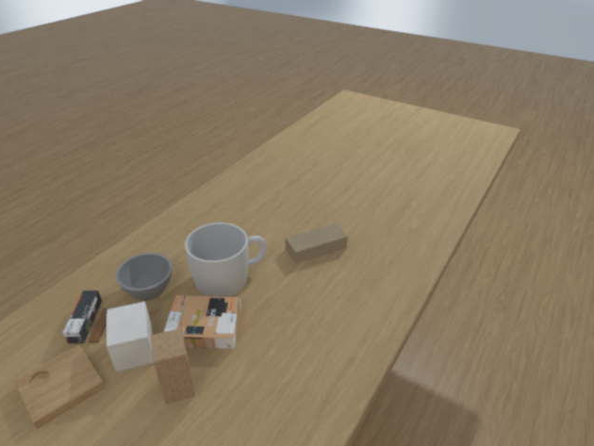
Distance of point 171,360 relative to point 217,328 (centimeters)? 11.7
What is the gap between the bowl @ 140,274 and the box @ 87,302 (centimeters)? 3.1
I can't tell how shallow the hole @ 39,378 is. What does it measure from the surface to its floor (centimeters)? 0.5
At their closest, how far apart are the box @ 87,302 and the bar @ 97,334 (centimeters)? 0.6
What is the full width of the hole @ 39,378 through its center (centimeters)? 2.3
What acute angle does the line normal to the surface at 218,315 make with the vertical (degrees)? 0
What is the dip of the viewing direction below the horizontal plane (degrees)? 37
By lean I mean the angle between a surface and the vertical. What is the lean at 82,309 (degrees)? 89
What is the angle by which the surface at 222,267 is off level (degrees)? 90
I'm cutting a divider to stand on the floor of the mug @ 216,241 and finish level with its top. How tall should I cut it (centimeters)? 7.9
